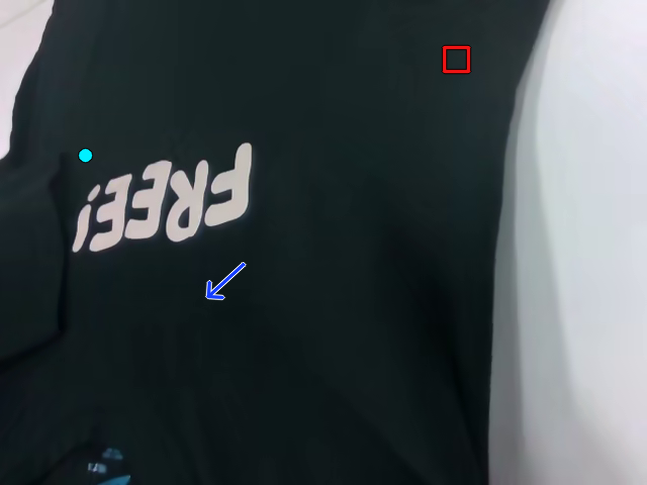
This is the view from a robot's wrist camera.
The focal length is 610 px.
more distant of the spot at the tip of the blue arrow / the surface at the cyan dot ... the surface at the cyan dot
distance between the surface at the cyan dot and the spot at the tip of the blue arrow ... 21.8 centimetres
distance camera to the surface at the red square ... 29.7 centimetres
